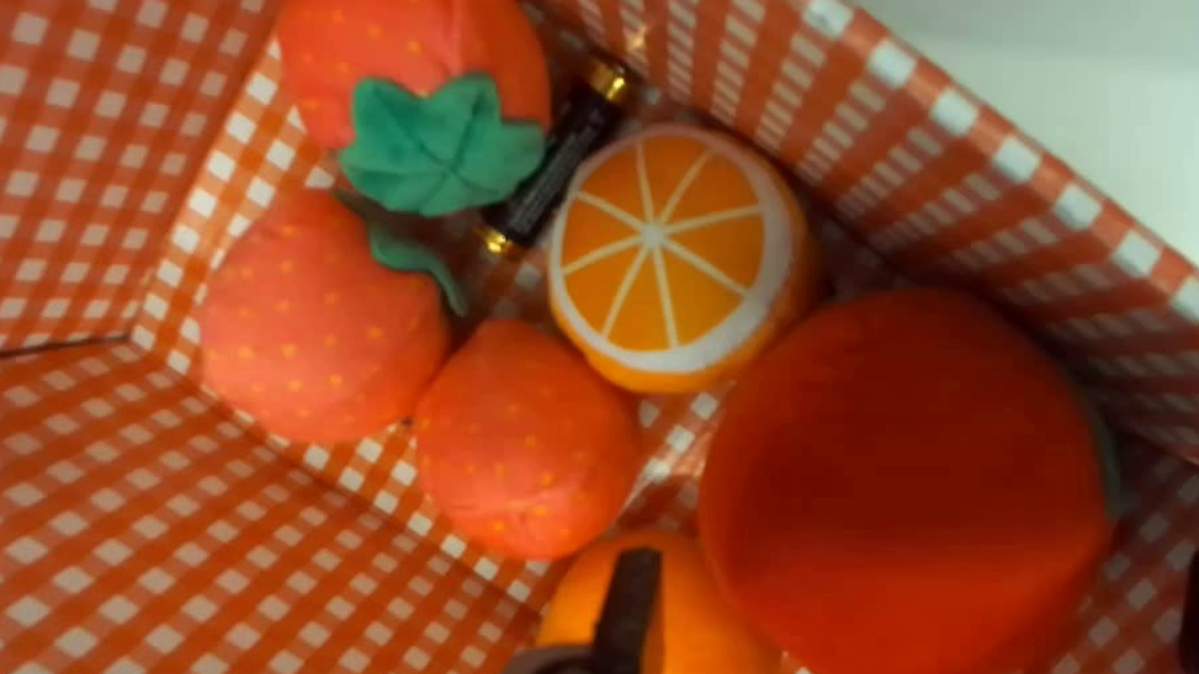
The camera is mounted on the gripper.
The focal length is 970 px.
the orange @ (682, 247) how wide Roughly 0.054 meters
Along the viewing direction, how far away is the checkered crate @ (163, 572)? Roughly 0.209 meters
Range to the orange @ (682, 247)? Roughly 0.190 meters
